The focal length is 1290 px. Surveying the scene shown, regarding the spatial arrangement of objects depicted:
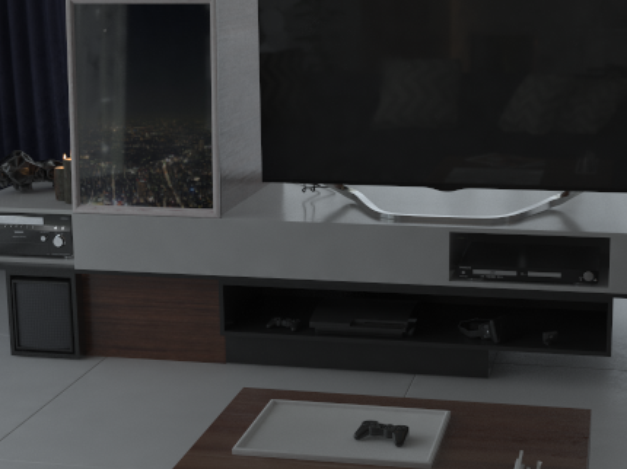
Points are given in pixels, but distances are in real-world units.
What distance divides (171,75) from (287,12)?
42cm

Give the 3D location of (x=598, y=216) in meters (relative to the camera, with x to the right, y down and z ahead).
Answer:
(0.91, -0.06, 4.07)

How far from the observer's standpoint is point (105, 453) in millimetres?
3528

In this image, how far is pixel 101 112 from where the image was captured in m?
4.16

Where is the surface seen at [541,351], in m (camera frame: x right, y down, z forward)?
(0.71, 0.36, 3.96)

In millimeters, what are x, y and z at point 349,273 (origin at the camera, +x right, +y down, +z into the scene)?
(113, 122, 4052)

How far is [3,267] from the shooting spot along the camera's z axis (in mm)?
4330

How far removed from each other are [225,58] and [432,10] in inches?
26.8

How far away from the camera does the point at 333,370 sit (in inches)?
165

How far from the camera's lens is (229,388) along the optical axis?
4.04 metres

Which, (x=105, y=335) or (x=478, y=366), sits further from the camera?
(x=105, y=335)

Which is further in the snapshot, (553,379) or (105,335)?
(105,335)

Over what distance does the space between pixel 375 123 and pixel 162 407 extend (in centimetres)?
112

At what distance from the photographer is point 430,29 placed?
13.2 feet

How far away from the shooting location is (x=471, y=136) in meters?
4.07

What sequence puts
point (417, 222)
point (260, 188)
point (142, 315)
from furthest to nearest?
point (260, 188) > point (142, 315) > point (417, 222)

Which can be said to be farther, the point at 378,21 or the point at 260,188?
the point at 260,188

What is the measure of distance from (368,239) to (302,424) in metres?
1.33

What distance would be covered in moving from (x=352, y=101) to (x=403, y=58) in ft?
0.70

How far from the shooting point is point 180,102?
410 cm

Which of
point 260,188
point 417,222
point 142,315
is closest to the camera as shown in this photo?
point 417,222

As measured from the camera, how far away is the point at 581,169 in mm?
4017

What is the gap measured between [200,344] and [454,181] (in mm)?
998
